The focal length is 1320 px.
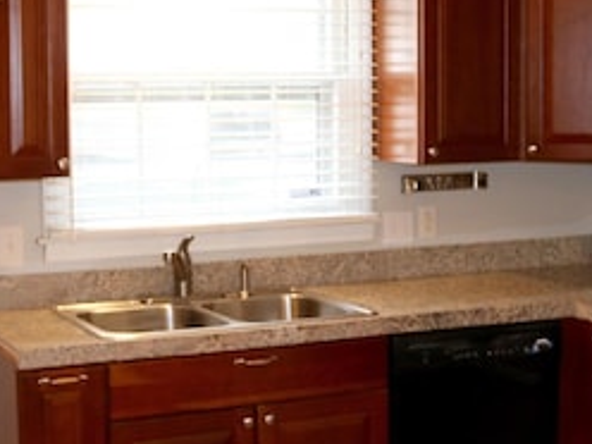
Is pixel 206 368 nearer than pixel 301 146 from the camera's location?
Yes

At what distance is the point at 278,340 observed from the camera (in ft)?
11.6

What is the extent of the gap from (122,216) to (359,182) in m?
0.81

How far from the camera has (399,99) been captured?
13.6ft

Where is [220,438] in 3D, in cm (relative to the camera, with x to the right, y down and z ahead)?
(-20, 57, 350)

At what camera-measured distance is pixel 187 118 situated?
4.03 metres

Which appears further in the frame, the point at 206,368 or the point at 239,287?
the point at 239,287

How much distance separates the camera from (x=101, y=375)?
11.0 feet

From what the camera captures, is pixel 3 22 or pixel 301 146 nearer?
pixel 3 22

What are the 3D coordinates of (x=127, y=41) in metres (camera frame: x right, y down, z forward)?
(-0.50, -0.53, 3.91)

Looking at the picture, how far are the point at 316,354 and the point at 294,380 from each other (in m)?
0.09

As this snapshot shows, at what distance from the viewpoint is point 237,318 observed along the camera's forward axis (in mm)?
4001

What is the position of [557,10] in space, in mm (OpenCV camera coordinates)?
(814, -658, 4134)

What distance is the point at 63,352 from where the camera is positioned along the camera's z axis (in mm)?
3289

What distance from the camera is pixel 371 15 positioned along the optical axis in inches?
168

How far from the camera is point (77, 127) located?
3880mm

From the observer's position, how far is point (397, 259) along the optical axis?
4373 mm

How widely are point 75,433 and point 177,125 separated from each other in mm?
1086

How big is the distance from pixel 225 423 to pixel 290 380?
0.69ft

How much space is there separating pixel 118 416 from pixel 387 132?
1376 mm

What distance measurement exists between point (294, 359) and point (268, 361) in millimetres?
79
